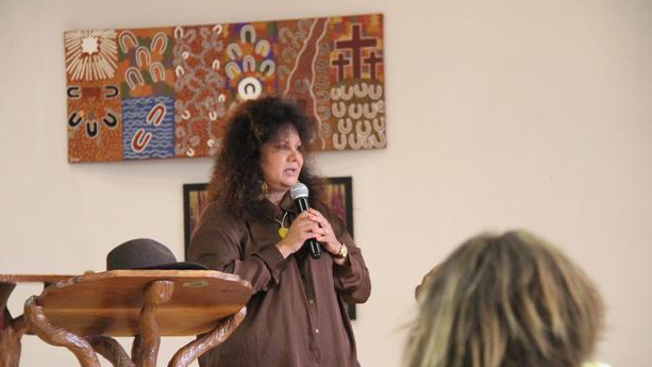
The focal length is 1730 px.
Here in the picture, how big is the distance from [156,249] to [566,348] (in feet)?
10.9

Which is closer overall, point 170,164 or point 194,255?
point 194,255

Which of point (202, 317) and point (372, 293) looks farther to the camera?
point (372, 293)

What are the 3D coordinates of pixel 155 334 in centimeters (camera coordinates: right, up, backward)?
(-42, -38, -430)

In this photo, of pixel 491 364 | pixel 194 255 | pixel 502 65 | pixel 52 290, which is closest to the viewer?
pixel 491 364

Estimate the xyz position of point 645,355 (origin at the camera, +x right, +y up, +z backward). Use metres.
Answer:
(1.46, -0.79, -7.87)

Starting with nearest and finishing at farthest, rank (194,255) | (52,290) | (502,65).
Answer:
(52,290), (194,255), (502,65)

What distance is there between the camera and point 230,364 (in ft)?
16.6

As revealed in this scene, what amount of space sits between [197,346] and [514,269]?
113 inches

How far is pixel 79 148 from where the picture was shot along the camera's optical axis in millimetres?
8686

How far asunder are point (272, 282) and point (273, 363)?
0.80 feet

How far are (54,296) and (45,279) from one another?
148 cm

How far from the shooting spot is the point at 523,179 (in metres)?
8.16

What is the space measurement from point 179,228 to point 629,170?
223 centimetres

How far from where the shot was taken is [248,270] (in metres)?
4.94

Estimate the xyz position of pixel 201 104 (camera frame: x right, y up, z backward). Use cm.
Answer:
(-61, 39, -850)

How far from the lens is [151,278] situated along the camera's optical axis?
4068 mm

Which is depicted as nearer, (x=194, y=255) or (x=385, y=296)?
(x=194, y=255)

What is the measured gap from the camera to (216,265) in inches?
198

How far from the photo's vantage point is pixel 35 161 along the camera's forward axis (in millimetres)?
8787

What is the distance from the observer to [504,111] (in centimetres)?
820

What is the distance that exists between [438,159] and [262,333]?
335 centimetres

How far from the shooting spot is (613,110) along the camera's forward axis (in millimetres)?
8082
